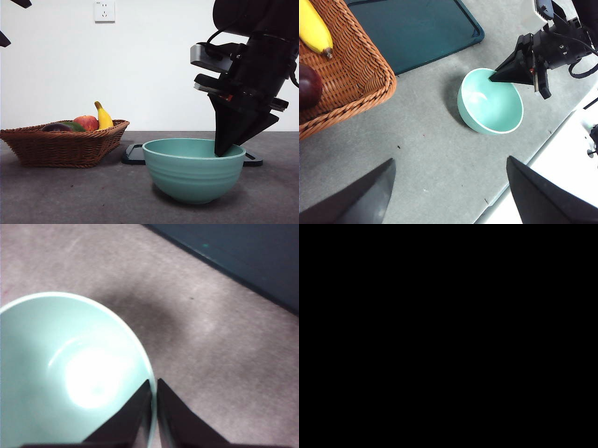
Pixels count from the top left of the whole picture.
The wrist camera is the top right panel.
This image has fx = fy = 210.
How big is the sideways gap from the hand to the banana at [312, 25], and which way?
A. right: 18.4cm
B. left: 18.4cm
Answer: B.
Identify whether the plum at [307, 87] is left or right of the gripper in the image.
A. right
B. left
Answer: B.
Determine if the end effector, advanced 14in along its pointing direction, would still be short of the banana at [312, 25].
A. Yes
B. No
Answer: B.
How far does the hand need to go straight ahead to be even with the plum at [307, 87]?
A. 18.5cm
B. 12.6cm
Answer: B.
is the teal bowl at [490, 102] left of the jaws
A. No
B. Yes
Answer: A.
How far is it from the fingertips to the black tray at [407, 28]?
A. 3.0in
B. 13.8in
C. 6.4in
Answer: B.
